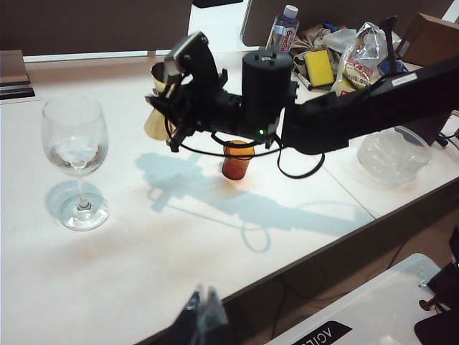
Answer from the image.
The yellow sponge has a width of 7.2 centimeters.
The distance from the camera to the bottle is 80.0 centimeters.
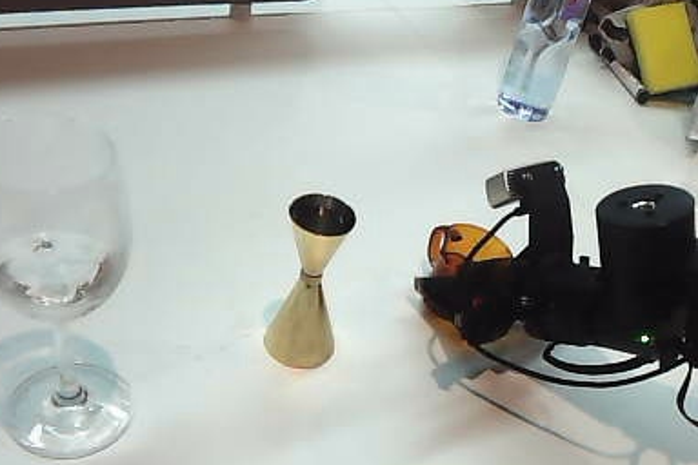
The distance from the camera to the jigger is 59.3 centimeters.
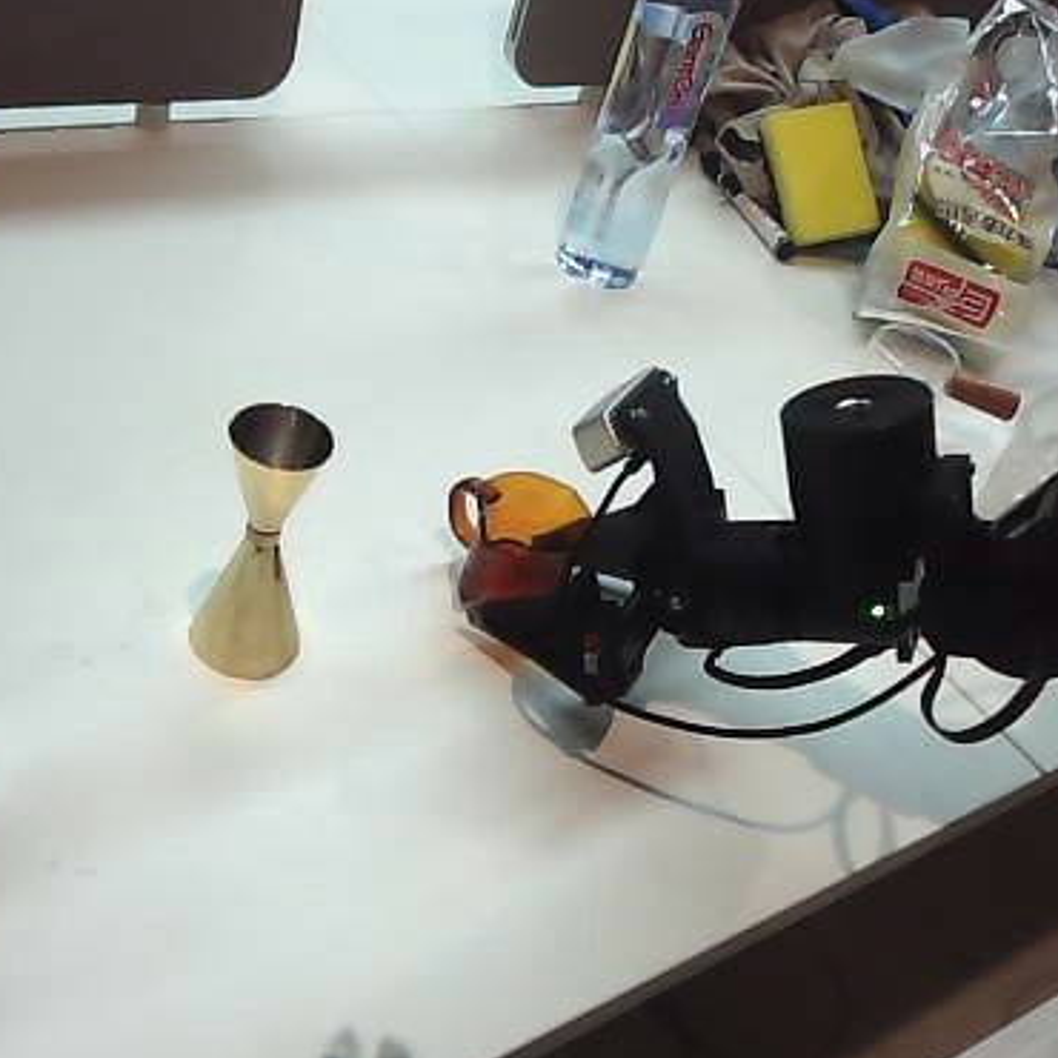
The distance from the camera to the snack packet is 93.1 centimeters.
